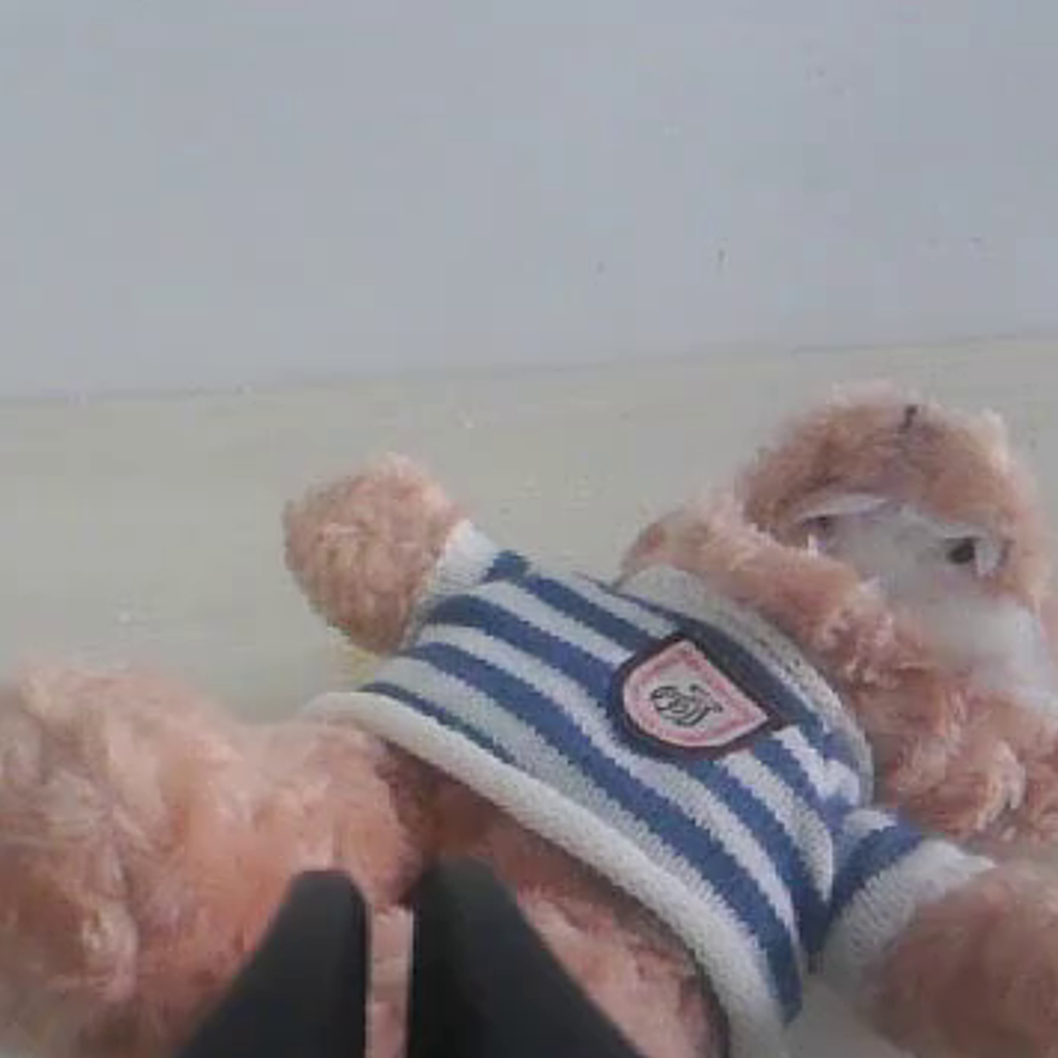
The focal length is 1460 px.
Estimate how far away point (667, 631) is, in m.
0.325
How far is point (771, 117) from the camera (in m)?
0.630
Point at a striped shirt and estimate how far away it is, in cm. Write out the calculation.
Pixel: (640, 714)
Edges: (434, 574), (877, 961)
Span in pixels = sqrt((877 - 434)^2 + (961 - 574)^2) = 588 px
True span: about 13.1 cm
Distance from the camera = focal length * true span / span in pixels = 1460 * 13.1 / 588 = 32.5 cm
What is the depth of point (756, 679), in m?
0.318
